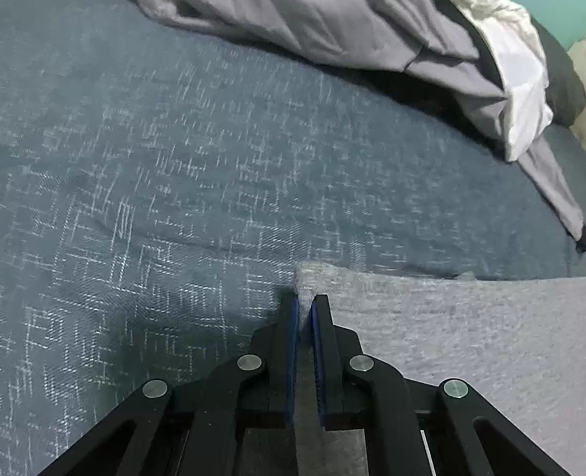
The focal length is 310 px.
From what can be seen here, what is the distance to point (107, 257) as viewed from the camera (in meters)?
0.12

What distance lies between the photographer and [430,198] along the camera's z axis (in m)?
0.24

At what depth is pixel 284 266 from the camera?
0.519ft

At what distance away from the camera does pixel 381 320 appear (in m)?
0.15

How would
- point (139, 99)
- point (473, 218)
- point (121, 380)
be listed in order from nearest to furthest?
point (121, 380) < point (139, 99) < point (473, 218)

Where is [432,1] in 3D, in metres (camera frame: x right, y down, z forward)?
(0.174, -0.295, 0.272)

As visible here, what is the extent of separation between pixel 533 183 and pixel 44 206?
0.62m

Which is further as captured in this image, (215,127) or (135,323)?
(215,127)

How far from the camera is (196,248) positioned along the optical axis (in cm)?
14.3

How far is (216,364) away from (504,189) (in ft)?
1.27

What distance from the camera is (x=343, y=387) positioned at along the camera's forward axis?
0.249 feet

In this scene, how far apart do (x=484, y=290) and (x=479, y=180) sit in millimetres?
167

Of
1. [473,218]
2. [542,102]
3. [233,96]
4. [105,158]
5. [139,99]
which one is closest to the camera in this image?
[105,158]

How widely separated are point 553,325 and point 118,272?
361 mm

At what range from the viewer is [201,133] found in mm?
176

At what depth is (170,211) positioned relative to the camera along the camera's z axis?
14.6cm

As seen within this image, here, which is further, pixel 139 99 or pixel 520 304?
pixel 520 304

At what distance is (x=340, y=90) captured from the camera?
257mm

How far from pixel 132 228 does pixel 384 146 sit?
20.5cm

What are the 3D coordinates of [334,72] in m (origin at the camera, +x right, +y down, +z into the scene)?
(0.039, -0.159, 0.266)

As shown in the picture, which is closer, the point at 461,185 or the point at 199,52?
the point at 199,52

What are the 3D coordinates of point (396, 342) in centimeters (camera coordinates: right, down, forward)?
(5.4, 5.6, 15.0)

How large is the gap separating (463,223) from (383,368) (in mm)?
219
